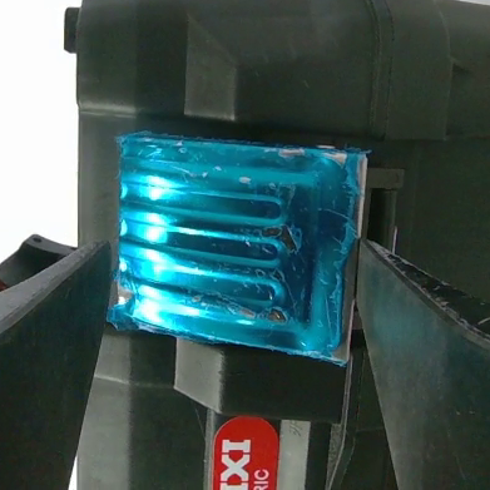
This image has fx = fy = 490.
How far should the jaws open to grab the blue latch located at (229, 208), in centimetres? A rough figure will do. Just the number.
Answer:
7
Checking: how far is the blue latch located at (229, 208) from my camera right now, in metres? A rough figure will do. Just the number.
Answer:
0.15
